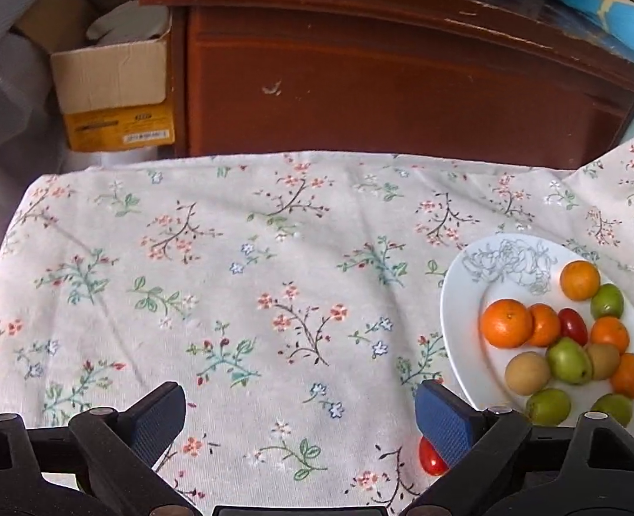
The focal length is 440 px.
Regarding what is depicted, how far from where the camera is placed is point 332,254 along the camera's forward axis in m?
0.304

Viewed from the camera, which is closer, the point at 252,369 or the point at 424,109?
the point at 252,369

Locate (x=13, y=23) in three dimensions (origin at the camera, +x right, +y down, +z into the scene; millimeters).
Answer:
(-309, -250, 326)

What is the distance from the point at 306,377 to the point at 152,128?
0.357 meters

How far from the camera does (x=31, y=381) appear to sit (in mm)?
204

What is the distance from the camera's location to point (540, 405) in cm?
22.5

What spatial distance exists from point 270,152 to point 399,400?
22.4cm

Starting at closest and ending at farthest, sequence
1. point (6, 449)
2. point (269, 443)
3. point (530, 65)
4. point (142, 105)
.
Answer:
point (6, 449) → point (269, 443) → point (530, 65) → point (142, 105)

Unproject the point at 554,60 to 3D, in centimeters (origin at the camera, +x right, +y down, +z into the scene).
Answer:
(19.8, -16.6, 30.2)

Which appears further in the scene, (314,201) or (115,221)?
(314,201)

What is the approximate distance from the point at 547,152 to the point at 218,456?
0.411m

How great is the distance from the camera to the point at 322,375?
0.245 meters

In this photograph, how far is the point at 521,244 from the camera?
333 mm

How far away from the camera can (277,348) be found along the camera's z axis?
0.829 ft

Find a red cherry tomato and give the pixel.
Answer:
[430, 456]

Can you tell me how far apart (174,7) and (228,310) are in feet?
0.692

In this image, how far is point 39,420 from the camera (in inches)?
7.53

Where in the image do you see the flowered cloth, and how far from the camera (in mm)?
(206, 287), 273 mm

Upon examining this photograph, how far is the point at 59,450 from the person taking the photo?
0.257 ft
